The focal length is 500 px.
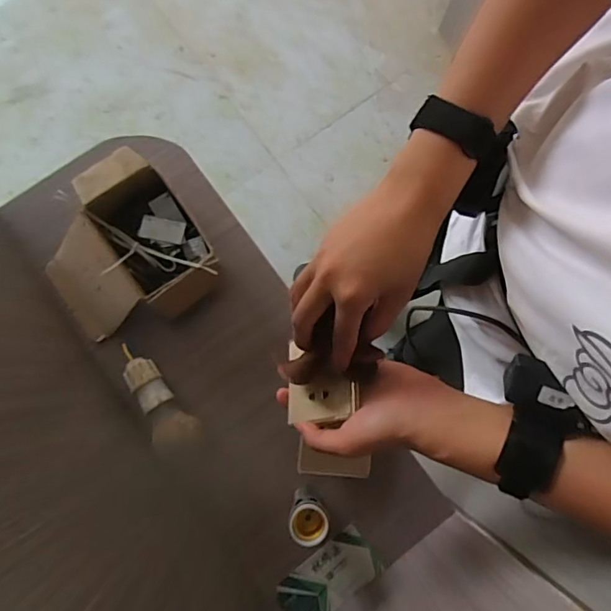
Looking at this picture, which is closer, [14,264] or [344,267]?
[344,267]

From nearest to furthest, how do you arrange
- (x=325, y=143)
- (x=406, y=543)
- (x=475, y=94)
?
1. (x=475, y=94)
2. (x=406, y=543)
3. (x=325, y=143)

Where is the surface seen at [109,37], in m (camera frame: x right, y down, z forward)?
(-0.646, -0.883, 1.633)

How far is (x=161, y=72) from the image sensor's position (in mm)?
1604

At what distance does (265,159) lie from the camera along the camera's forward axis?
1.535 meters

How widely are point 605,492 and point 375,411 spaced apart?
0.542ft

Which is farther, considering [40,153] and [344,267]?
[40,153]

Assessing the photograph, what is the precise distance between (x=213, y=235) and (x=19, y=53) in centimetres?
146.6

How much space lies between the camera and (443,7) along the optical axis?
1.693 m

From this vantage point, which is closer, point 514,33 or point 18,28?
point 514,33

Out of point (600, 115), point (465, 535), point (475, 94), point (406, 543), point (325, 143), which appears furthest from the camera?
point (325, 143)

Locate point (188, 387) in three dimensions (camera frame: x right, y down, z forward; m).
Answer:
(-0.139, 0.097, 0.590)

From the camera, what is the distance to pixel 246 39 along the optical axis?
5.332 ft

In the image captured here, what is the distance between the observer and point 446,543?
0.534m

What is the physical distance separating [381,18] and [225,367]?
5.142 feet

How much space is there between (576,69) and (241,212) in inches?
47.86

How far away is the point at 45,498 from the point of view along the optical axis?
323 millimetres

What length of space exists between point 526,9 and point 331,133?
4.178 ft

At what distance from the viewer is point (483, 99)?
1.175 feet

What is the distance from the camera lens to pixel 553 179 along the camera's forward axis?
0.338m

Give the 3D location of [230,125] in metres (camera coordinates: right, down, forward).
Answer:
(-0.234, -0.562, 1.548)

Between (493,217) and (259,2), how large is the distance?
156.3 cm

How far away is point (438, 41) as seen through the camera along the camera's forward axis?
1699mm
